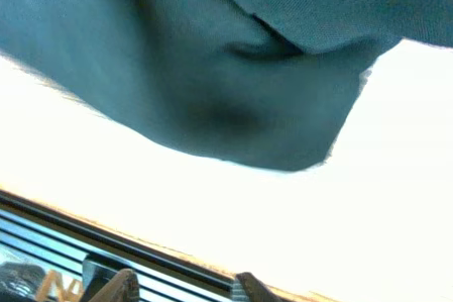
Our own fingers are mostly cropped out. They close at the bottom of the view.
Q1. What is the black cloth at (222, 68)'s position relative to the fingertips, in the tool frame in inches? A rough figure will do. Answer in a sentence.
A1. For the tool tip to get to the black cloth at (222, 68), move it 1 inch to the right, 2 inches up and 4 inches forward.

